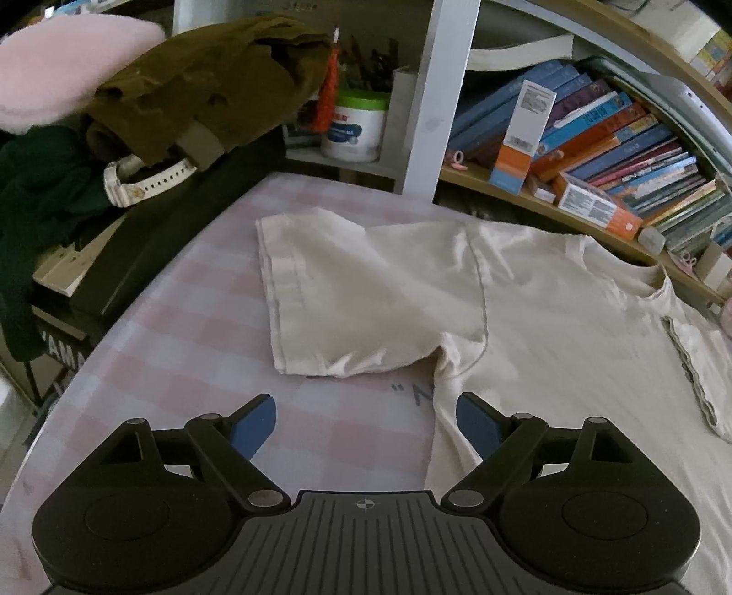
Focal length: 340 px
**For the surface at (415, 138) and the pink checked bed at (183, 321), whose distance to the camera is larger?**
surface at (415, 138)

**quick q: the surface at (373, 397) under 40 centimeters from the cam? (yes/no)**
Yes.

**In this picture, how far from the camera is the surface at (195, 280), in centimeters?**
24.4

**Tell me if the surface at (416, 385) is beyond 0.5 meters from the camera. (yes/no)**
No.

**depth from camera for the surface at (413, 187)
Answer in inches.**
15.3

